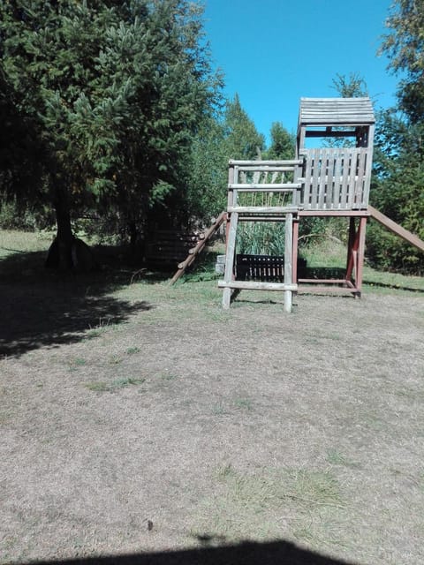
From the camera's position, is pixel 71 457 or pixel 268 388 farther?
pixel 268 388

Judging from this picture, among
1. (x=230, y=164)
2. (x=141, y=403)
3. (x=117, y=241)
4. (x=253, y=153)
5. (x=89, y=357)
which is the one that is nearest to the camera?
(x=141, y=403)

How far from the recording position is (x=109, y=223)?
15.4 metres

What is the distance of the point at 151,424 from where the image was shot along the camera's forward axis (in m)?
3.27

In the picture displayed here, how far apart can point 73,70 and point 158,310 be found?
5.42 metres

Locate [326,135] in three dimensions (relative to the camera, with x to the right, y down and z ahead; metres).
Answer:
(2.58, -3.32, 9.23)

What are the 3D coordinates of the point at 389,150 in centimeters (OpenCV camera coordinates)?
(557, -414, 1283)

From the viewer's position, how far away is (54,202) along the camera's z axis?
9.56 metres

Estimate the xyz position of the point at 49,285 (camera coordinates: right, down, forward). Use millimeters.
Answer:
(-3632, 69, 9180)

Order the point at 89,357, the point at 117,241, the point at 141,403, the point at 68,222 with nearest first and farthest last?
1. the point at 141,403
2. the point at 89,357
3. the point at 68,222
4. the point at 117,241

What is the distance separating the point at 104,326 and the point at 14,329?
48.8 inches

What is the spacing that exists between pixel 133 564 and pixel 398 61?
1807 centimetres

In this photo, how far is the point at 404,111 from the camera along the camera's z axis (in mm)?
14141

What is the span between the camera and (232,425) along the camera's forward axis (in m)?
3.28

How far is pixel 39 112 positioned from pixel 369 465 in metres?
8.30

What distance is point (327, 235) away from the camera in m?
16.3

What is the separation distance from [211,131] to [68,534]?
19.0 metres

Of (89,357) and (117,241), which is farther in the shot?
(117,241)

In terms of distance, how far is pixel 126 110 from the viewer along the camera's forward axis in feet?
26.2

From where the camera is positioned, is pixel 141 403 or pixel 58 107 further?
pixel 58 107

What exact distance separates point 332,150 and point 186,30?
14.7m

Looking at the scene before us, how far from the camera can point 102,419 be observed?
3316 millimetres

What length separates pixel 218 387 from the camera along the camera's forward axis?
4.00 metres
